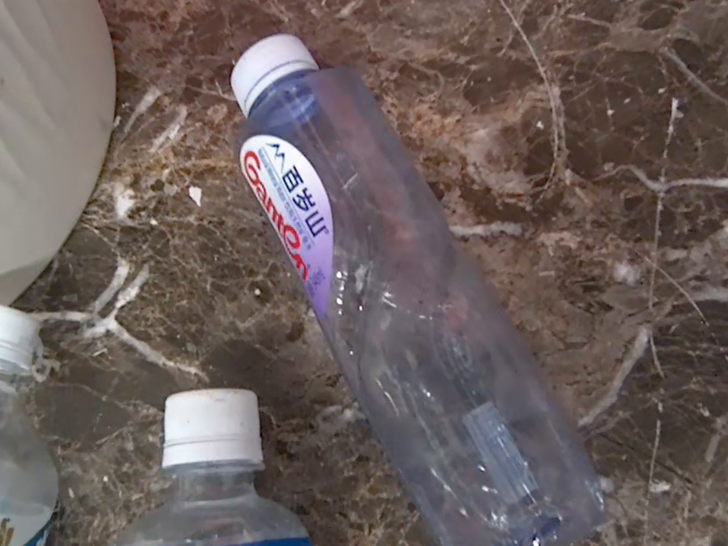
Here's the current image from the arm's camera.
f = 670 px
The spot at 619,280 sits deeper in the scene than the Ganten bottle at 380,305, by 5.5 centimeters.
The spot at 563,282 sits deeper in the scene than the spot at 41,134, by 4.1 centimeters.
The spot at 478,63 sits deeper in the scene than the spot at 307,118, by 6.8 centimeters.
The spot at 45,325 has a depth from the camera of 25.9 centimeters.
